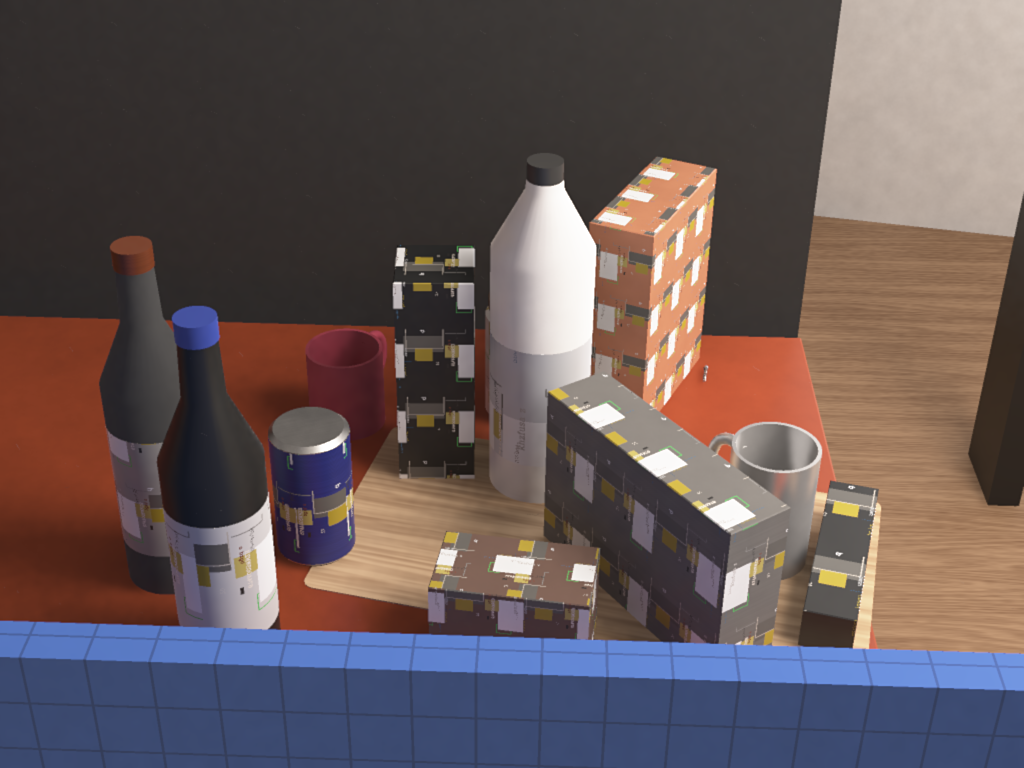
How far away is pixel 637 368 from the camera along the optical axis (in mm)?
1399

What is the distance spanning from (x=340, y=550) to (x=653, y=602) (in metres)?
0.269

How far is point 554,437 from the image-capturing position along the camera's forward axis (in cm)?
124.0

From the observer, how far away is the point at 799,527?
123.7 cm

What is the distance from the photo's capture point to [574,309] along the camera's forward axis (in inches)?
49.20

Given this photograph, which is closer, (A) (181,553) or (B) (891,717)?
(B) (891,717)

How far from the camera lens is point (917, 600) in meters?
2.598

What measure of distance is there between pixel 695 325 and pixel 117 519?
1.936 ft

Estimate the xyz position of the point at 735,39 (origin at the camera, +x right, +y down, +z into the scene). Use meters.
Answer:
(0.222, -0.342, 1.502)

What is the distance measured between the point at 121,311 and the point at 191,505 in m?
0.167

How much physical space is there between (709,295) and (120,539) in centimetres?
69.9

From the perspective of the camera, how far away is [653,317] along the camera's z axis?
1.380 meters

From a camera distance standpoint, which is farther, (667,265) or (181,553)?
(667,265)

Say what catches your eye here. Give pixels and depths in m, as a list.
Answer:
- bottle [140, 411]: 1.141 m
- can [312, 485]: 1.219 m

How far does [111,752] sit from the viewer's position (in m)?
0.594

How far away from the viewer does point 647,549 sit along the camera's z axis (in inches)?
46.10

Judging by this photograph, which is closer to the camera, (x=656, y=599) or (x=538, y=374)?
(x=656, y=599)

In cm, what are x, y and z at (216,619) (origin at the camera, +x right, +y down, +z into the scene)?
(-21.8, 17.4, 111.6)
